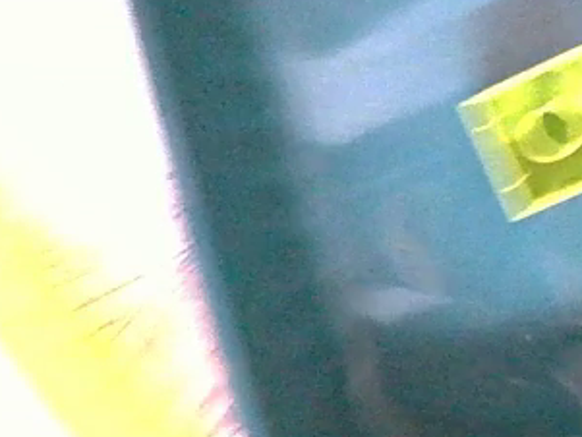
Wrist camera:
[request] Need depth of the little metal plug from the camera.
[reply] Little metal plug not visible.
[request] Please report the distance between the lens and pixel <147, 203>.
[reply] 23.8 centimeters.
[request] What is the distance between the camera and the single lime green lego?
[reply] 19.7 centimeters.
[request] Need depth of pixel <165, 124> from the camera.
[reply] 17.9 centimeters.
